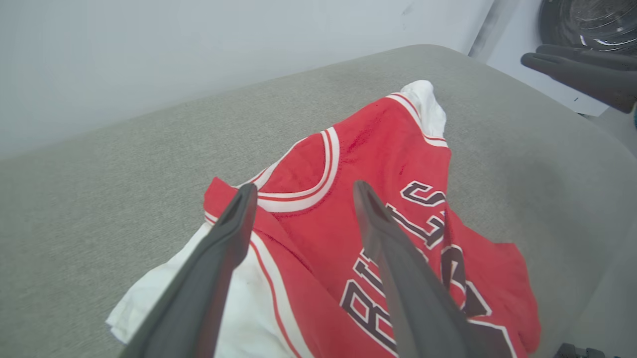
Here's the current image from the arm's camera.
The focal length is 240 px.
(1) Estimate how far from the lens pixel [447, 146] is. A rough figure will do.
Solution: Around 30 cm.
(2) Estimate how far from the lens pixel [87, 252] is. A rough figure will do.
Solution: Around 21 cm.
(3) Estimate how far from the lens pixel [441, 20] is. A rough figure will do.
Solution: Around 81 cm.
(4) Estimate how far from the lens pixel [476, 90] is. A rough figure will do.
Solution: Around 43 cm.
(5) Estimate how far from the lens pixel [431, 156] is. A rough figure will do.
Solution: Around 27 cm.
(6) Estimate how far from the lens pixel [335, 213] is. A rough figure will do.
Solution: Around 24 cm.
